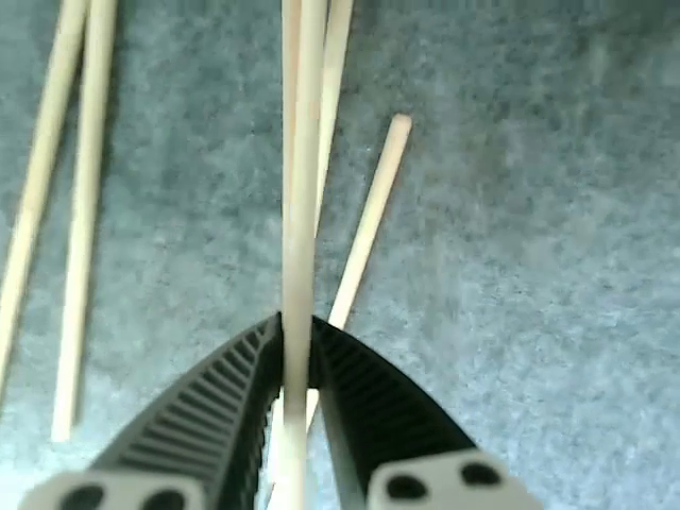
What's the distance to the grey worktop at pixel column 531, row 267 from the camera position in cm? 16.6
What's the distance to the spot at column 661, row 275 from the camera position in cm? 16.7
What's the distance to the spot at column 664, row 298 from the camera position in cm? 17.0
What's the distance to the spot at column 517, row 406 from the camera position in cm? 18.7
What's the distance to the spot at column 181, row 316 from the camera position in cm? 18.3
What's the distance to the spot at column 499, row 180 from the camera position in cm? 15.6
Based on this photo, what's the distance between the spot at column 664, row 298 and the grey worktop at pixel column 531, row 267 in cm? 5.0
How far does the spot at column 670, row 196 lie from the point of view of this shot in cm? 15.6
